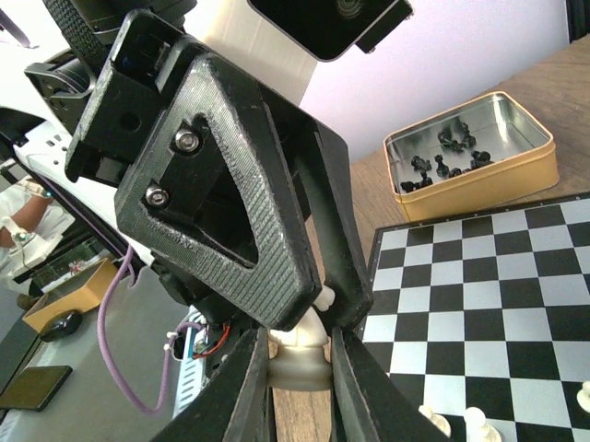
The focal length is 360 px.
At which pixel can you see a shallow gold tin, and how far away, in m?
(479, 191), 0.419 m

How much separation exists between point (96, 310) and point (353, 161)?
2.022 feet

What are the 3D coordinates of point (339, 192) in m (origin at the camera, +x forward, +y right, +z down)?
(0.112, 0.014, -0.009)

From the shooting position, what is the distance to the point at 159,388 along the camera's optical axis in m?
0.47

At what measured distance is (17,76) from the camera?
286mm

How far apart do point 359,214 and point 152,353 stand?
0.38 metres

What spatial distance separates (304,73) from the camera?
0.503ft

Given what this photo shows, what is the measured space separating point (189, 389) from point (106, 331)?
299 millimetres

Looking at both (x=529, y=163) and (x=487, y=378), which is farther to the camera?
(x=529, y=163)

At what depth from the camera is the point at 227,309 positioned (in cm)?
48.8

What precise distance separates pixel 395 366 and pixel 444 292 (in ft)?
0.29

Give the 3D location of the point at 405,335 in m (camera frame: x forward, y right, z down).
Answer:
(0.341, 0.106, 0.109)

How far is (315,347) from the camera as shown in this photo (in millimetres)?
87

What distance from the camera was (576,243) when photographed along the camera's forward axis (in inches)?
12.80

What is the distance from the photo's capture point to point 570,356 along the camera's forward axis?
26.0 cm

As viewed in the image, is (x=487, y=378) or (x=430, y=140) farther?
(x=430, y=140)

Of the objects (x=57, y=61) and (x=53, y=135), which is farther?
(x=53, y=135)

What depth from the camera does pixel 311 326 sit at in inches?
3.48
